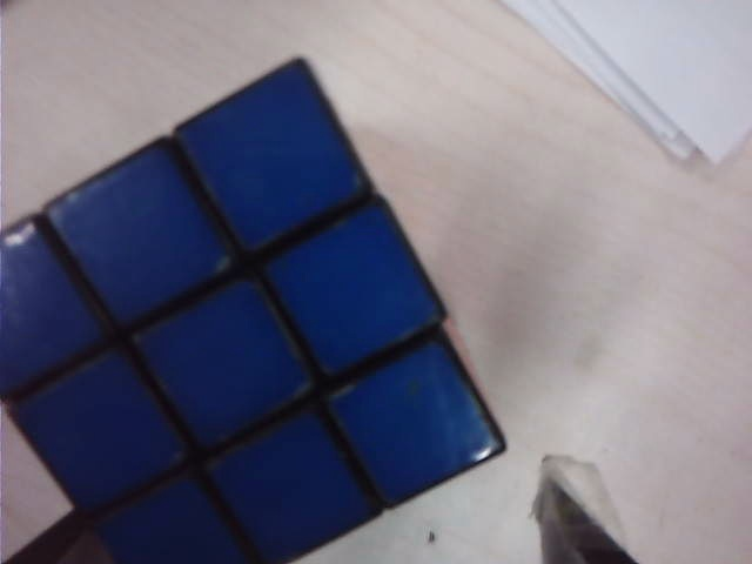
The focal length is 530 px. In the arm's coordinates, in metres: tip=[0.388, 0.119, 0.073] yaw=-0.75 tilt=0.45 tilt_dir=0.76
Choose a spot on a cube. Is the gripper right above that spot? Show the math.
Cube: at (223, 358)
Where the gripper would land: (332, 488)
Gap right in the image ≈ -0.012 m
Gap up in the image ≈ 0.029 m
Image right, in the arm's axes = (cos(yaw), sin(yaw)) = (cos(-0.75), sin(-0.75)) = (0.732, -0.682)
Image up, in the arm's axes = (-sin(yaw), cos(yaw)) = (0.682, 0.732)
Move = gap right × image right + gap up × image up = -0.012 × (0.732, -0.682) + 0.029 × (0.682, 0.732) = (0.011, 0.029) m
Goal = tip + move = (0.388, 0.119) + (0.011, 0.029) = (0.399, 0.148) m
Length of the move = √(0.011² + 0.029²) = 0.031 m
Lined up (within 0.02 m)? 0.031 ≥ 0.02, so no
